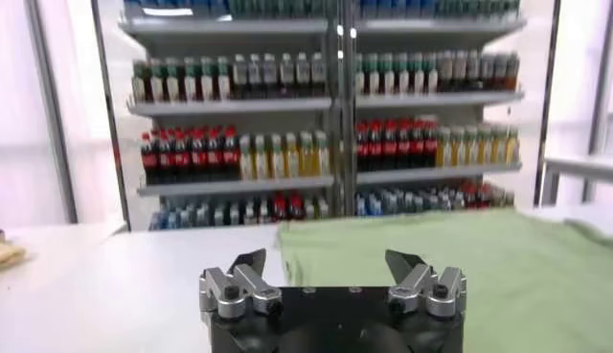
The z-distance from the camera to the spot at [65, 317] is 0.4 meters.
The scene depth at the spot at [37, 63] is 1.8 meters.
The scene depth at the spot at [17, 95] is 1.8 meters.
Measured in 3D, the distance from the spot at [65, 317] to the spot at [10, 199] is 2.3 meters.
The spot at [10, 199] sits 2.0 meters from the camera.
Seen from the camera, the spot at [124, 259] lies at a depth of 0.5 meters.
